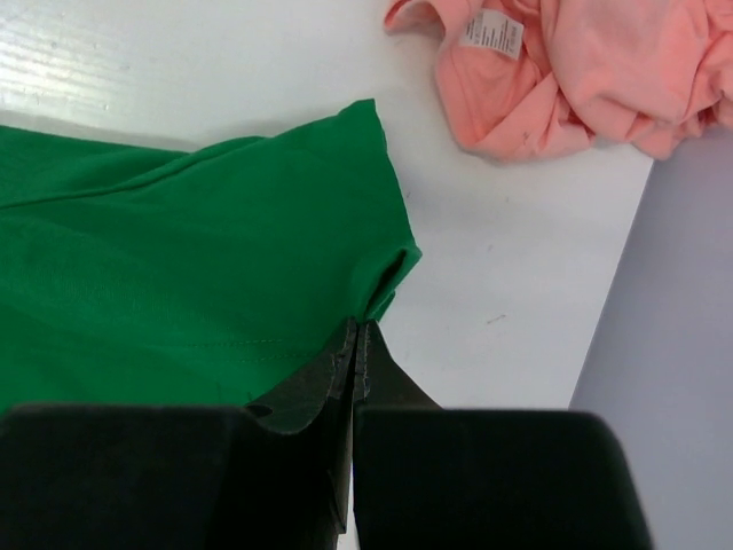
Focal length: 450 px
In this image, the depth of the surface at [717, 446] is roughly 0.365 m.
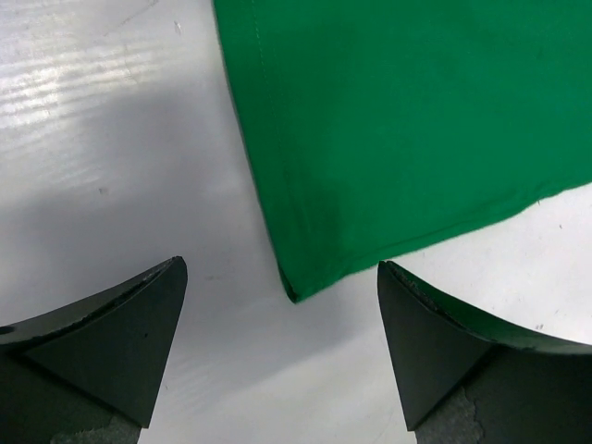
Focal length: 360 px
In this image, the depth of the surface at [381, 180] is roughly 0.181 m.
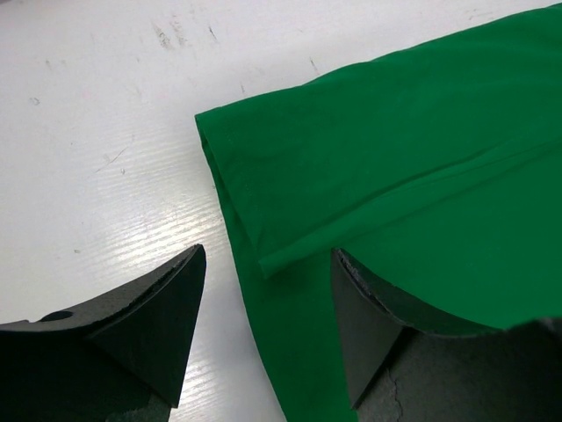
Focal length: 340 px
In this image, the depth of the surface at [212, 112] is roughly 0.252 m.
